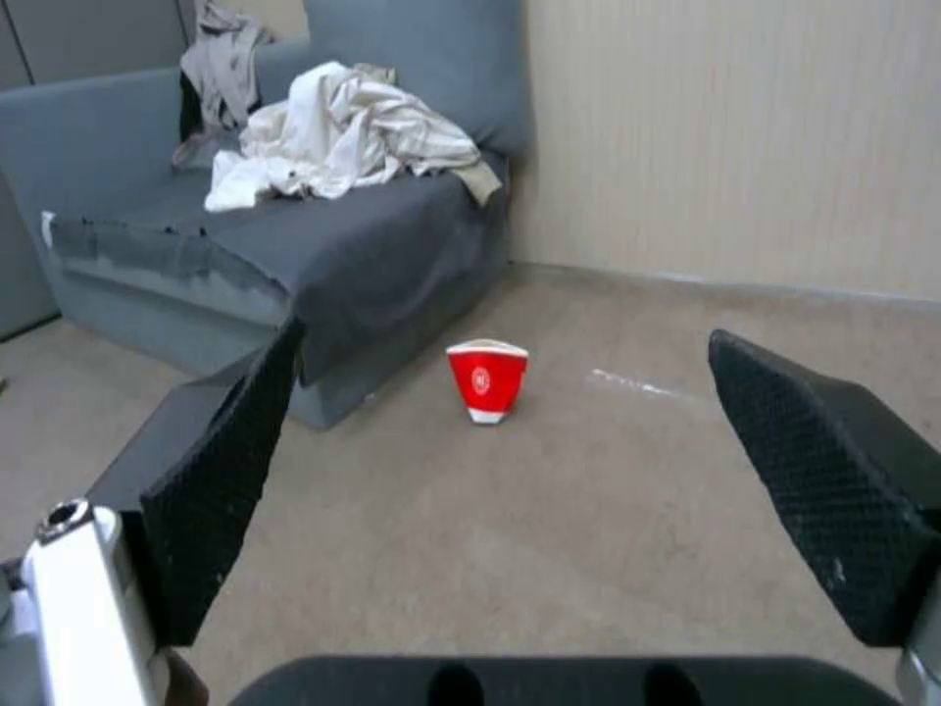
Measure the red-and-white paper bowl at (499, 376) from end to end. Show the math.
True size ≈ 12.5 cm
Edges: (459, 389), (525, 369)
Size in pixels = sqrt((525 - 459)^2 + (389 - 369)^2) = 69 px
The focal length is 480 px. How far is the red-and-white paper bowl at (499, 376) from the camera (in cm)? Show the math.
Distance from the camera = focal length * true size / size in pixels = 480 * 12.5 / 69 = 87.0 cm
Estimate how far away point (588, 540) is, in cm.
64.7
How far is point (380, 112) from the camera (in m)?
1.107
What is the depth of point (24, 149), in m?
1.439
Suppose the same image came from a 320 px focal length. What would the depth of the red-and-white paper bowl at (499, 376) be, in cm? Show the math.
Distance from the camera = focal length * true size / size in pixels = 320 * 12.5 / 69 = 58.0 cm
